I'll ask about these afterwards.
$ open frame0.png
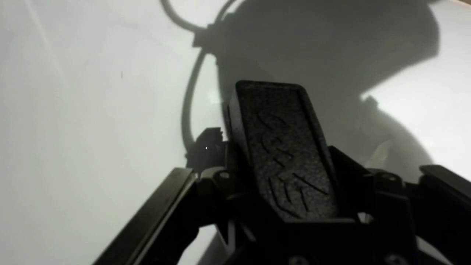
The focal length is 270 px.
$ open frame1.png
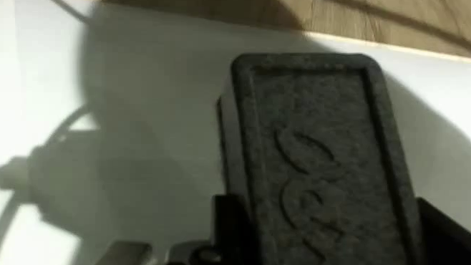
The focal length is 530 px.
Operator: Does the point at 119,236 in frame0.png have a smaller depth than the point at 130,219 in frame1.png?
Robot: Yes
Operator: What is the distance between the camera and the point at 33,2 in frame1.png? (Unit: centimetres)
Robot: 48.4cm
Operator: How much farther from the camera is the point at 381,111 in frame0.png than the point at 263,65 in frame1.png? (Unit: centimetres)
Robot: 7.3cm
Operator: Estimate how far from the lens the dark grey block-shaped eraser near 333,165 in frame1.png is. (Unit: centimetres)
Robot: 14.6cm
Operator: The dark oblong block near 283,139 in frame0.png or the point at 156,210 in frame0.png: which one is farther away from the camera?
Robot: The dark oblong block near 283,139 in frame0.png
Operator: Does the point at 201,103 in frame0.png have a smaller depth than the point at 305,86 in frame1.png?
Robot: No
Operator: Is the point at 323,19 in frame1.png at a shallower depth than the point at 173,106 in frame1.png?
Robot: No
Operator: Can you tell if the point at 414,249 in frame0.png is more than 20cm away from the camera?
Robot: No
